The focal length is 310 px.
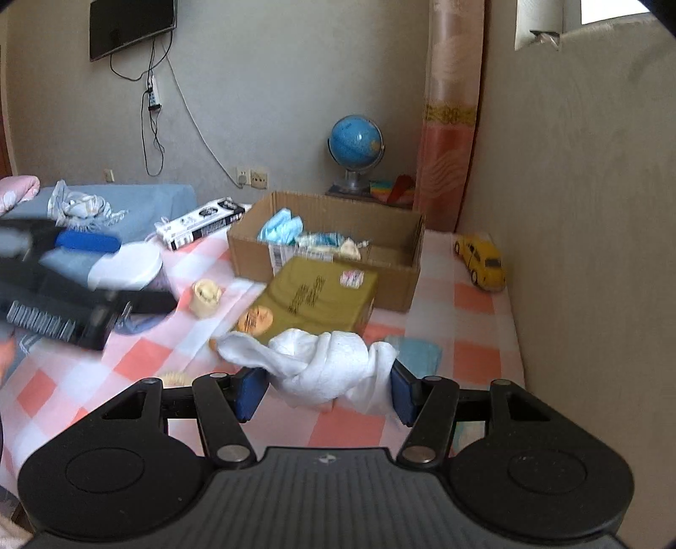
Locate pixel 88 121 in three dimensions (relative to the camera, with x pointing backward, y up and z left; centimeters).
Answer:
(-139.7, 110.7, 157.3)

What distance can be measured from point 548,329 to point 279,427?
272 mm

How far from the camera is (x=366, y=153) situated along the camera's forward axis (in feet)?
3.45

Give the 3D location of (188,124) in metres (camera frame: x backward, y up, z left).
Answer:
(-1.322, 0.834, 0.702)

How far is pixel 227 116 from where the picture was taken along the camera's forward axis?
1267 mm

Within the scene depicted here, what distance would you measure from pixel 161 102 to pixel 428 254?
1597mm

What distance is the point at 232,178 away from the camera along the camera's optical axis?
1465 mm

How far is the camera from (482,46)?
573mm

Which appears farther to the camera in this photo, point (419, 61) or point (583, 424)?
point (419, 61)

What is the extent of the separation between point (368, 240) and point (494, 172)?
1.116 ft

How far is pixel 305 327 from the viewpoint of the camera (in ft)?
0.83

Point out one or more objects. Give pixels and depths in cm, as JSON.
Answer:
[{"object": "bunched white cloth", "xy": [325, 362], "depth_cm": 11.9}, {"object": "checked tablecloth", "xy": [477, 362], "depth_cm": 29.6}]

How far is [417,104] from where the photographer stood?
1.05 m

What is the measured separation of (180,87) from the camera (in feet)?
3.94

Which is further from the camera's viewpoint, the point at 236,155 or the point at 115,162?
the point at 115,162

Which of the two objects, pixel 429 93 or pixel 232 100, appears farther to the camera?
pixel 232 100

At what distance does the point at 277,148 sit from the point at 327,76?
0.40 meters

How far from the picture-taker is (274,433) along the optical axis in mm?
239
